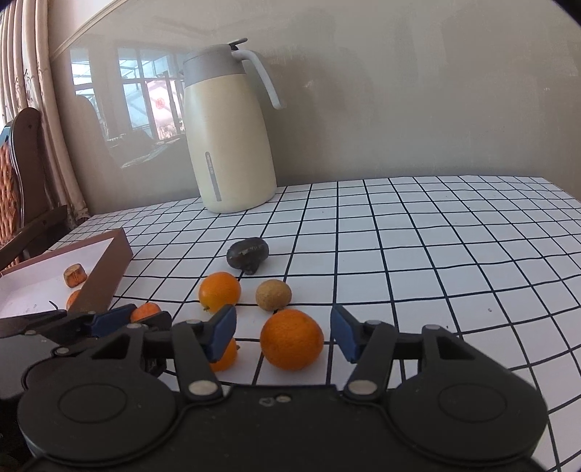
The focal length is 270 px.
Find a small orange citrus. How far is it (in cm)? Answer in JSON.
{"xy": [291, 338], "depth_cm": 13.1}
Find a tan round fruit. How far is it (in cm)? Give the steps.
Position in the image: (273, 294)
Edge pixels: (255, 295), (291, 295)
Size in the image = 291 − 255 = 36 px
Real size ≈ 2.8 cm
Distance = focal length × real size / size in the image = 270 × 2.8 / 36 = 21.0 cm
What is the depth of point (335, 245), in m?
0.282
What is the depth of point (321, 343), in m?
0.145
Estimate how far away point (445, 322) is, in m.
0.164
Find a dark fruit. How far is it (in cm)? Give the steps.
Position in the image: (247, 254)
Edge pixels: (235, 268), (260, 238)
Size in the image = √((260 − 235)² + (268 − 238)²) = 39 px
Real size ≈ 3.8 cm
Distance = focal length × real size / size in the image = 270 × 3.8 / 39 = 26.3 cm
